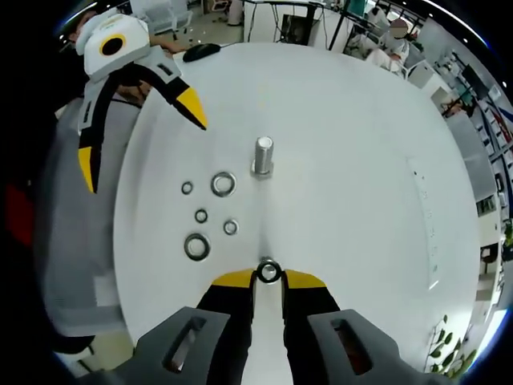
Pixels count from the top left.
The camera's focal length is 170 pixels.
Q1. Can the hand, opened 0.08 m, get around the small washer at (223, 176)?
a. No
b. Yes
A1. b

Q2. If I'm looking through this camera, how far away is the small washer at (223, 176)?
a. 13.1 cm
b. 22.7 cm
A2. b

